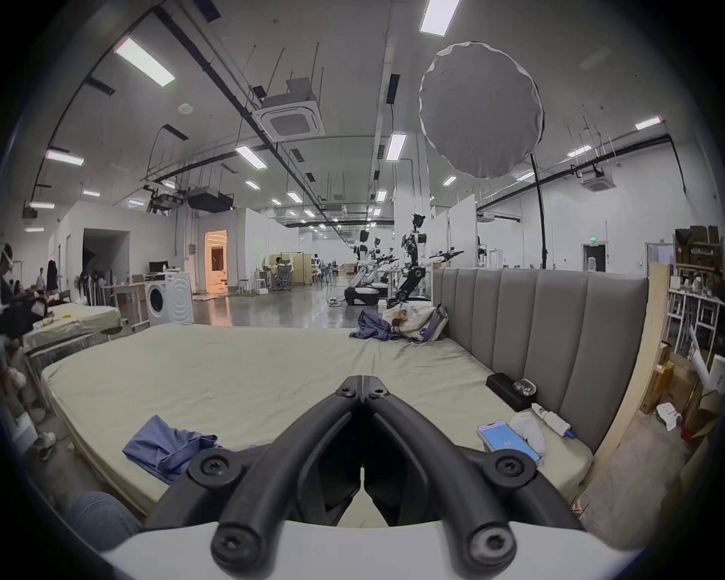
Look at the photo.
depth at the point at (258, 354): 0.82 m
range the point at (401, 313) to the point at (320, 151): 7.31 m
closer to camera (the point at (466, 358) vs the point at (290, 320)): the point at (466, 358)
distance from camera to the point at (320, 151): 6.32 m
the point at (272, 278)/the point at (401, 313) farther from lens: the point at (272, 278)
